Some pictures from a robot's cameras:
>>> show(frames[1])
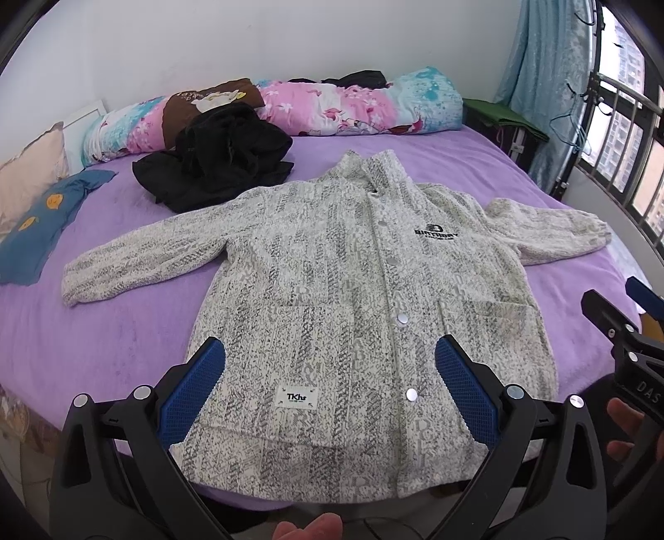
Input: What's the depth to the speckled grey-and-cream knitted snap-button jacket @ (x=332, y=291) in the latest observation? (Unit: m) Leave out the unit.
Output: 0.383
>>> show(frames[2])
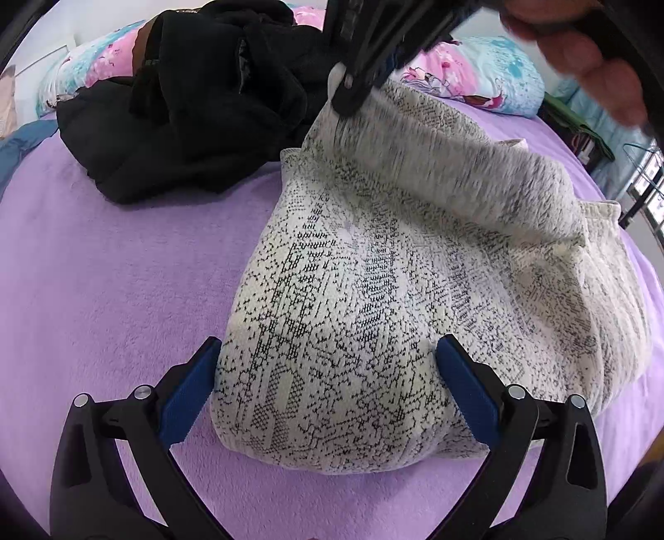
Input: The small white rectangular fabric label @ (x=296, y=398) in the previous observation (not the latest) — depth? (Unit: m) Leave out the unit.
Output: 0.274
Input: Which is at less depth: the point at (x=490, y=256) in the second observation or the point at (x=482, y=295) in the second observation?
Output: point at (x=482, y=295) in the second observation
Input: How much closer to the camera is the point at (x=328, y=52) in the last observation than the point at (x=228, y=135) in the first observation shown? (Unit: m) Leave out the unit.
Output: 0.298
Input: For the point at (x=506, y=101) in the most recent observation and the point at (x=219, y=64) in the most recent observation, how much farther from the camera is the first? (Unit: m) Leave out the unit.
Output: 0.368
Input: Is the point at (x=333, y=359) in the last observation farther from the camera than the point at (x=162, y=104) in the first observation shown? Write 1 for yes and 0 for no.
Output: 0
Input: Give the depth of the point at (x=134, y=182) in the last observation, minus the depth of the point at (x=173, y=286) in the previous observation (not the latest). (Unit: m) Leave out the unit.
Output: -0.206
